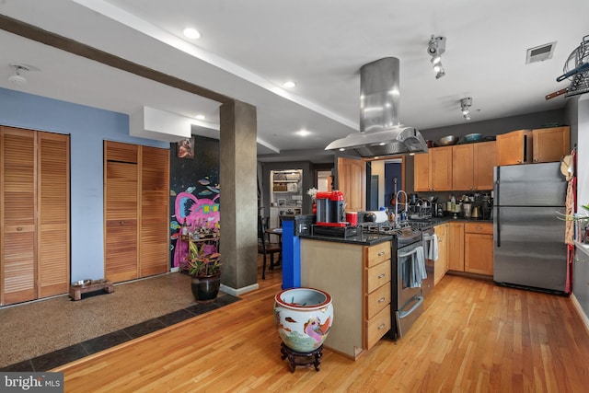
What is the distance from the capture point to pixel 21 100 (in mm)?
3248

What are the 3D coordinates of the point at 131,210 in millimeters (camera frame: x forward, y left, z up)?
(4148, 2497, -211)

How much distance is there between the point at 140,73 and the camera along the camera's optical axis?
2.65 meters

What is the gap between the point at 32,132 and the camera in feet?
10.9

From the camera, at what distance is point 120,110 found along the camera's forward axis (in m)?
3.91

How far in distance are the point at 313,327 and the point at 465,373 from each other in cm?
113

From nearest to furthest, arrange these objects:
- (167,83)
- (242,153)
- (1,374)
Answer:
1. (1,374)
2. (167,83)
3. (242,153)

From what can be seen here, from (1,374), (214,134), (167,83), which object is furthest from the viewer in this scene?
(214,134)

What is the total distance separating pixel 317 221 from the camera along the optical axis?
262 centimetres

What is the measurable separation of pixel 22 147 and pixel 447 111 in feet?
18.7

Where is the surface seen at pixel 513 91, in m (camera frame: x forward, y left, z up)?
(3.33, -2.70, 1.29)

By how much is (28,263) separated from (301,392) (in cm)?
366

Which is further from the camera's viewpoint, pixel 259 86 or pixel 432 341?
pixel 259 86

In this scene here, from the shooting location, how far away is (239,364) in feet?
6.62

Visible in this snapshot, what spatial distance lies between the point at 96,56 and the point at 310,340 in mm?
2897

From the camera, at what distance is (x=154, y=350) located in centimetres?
222

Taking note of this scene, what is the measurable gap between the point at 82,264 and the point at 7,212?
1.02 metres

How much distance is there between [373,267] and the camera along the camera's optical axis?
2098 mm

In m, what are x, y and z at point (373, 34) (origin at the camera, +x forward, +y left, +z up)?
(2.17, -0.63, 1.29)

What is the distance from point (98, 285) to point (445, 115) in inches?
219

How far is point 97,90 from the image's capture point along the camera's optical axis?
3.18m

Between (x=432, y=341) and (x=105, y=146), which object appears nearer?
(x=432, y=341)
